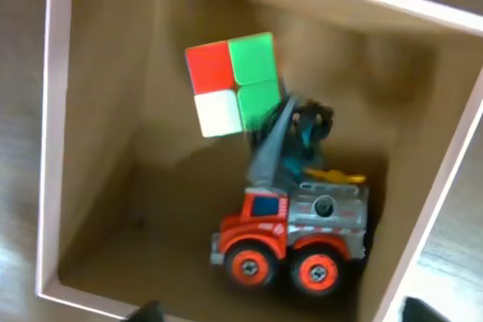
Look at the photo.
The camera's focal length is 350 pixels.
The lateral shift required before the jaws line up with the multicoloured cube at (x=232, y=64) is 24 mm left.
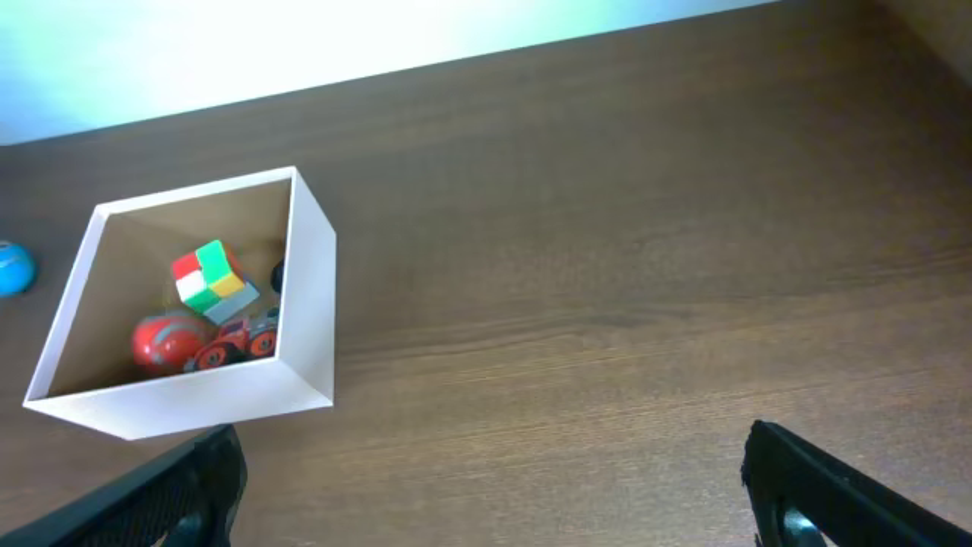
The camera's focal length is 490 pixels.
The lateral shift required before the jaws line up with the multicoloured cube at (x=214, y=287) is 245 mm left.
